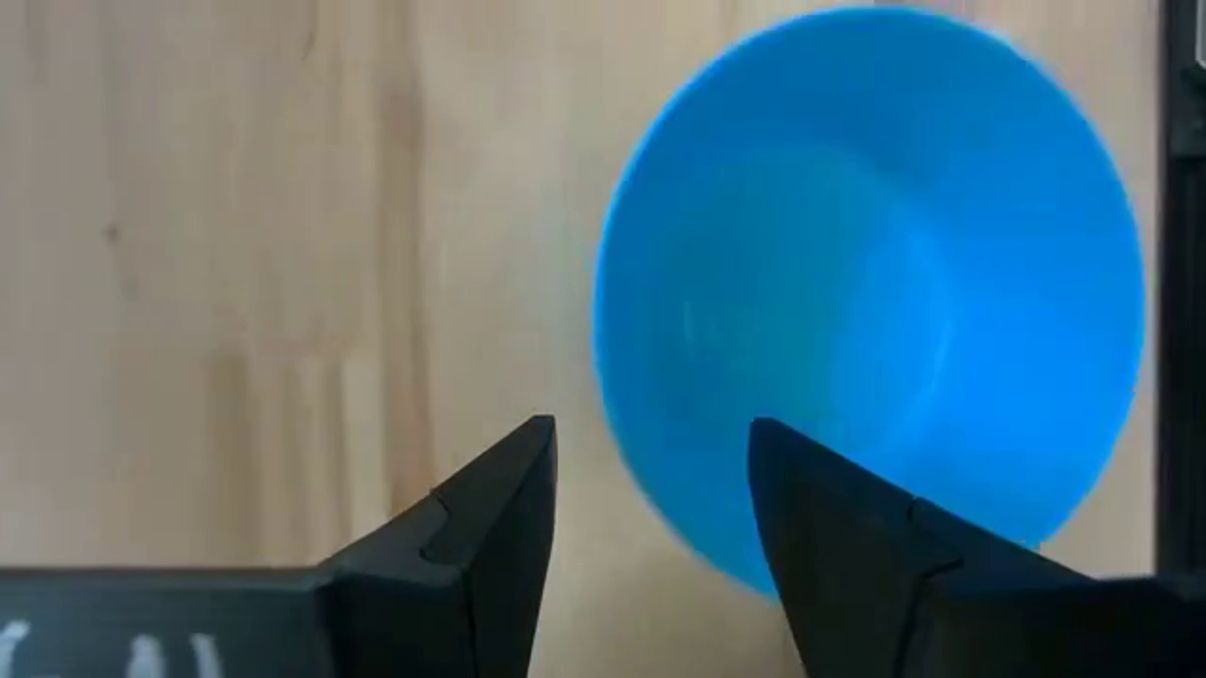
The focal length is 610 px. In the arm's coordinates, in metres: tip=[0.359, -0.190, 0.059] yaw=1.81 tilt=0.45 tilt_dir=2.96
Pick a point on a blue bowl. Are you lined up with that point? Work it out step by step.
Blue bowl: pixel (869, 285)
Spot straight below the gripper: (610, 428)
Gap right in the image: about 0.072 m
Gap up in the image: about 0.038 m
Image right, in the arm's axes = (cos(yaw), sin(yaw)) = (cos(1.81), sin(1.81)) = (-0.237, 0.972)
Image up, in the arm's axes = (-sin(yaw), cos(yaw)) = (-0.972, -0.237)
Move = gap right * image right + gap up * image up = 0.072 * (-0.237, 0.972) + 0.038 * (-0.972, -0.237) = (-0.054, 0.061) m
New position = tip + move = (0.359, -0.190) + (-0.054, 0.061) = (0.305, -0.129) m
Length of the move = sqrt((-0.054)^2 + 0.061^2) = 0.081 m
Lined up (within 0.02 m)? 0.081 >= 0.02, so no
